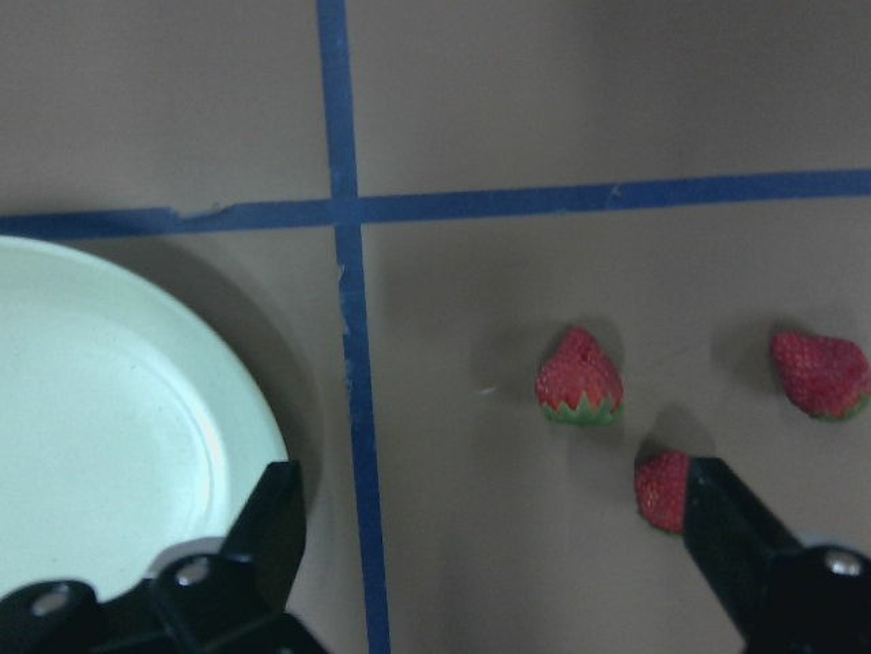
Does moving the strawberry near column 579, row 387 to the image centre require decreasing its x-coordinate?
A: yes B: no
A
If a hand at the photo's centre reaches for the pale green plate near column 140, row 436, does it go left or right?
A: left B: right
A
